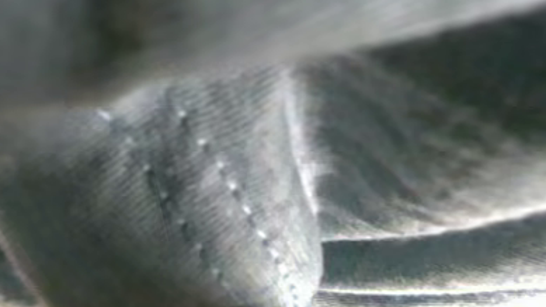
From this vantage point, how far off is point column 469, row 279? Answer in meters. 0.119 m from the camera.
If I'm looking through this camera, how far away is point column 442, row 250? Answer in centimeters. It's roughly 11.6 cm from the lens.
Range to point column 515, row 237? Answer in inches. Looks like 4.6 in.
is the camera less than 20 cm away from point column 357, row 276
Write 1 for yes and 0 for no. 1
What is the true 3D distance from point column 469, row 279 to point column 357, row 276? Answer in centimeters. Around 2.9 cm.
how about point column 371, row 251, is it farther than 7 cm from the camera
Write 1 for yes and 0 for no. 1
